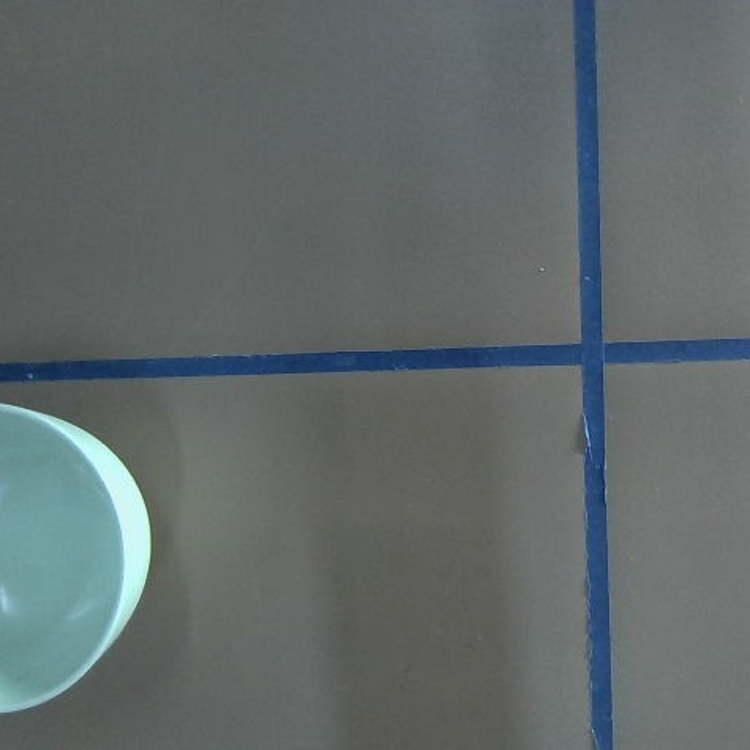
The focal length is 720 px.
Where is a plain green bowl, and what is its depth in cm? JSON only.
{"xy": [64, 511], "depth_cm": 36.2}
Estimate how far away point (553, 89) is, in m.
0.35
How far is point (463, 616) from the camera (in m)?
0.35
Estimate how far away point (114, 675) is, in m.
0.37
